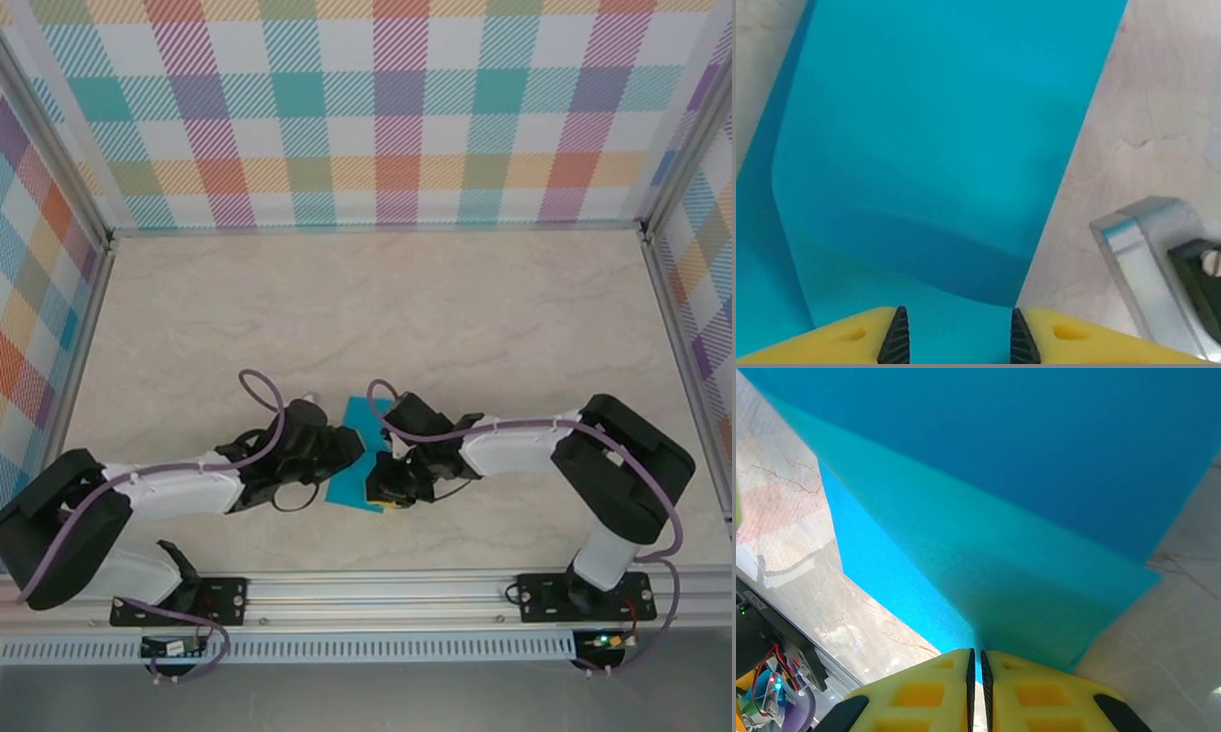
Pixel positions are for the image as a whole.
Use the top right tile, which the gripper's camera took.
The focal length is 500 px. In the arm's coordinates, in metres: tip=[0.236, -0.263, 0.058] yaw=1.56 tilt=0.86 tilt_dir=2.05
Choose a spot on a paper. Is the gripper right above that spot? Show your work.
Paper: pixel (950, 93)
Spot straight below the gripper: (836, 279)
Offset right in the image ≈ 0.037 m
Offset up in the image ≈ 0.045 m
Image right, in the arm's axes = (cos(yaw), sin(yaw)) = (cos(1.56), sin(1.56)) = (0.011, 1.000)
Image up, in the arm's axes = (-sin(yaw), cos(yaw)) = (-1.000, 0.011)
Move = offset right × image right + offset up × image up = 0.037 × (0.011, 1.000) + 0.045 × (-1.000, 0.011) = (-0.045, 0.037) m
New position = tip + move = (0.236, -0.263) + (-0.045, 0.037) = (0.191, -0.226) m
Distance to move = √((-0.045)² + 0.037²) = 0.058 m
Lined up (within 0.02 m)? 0.058 ≥ 0.02, so no
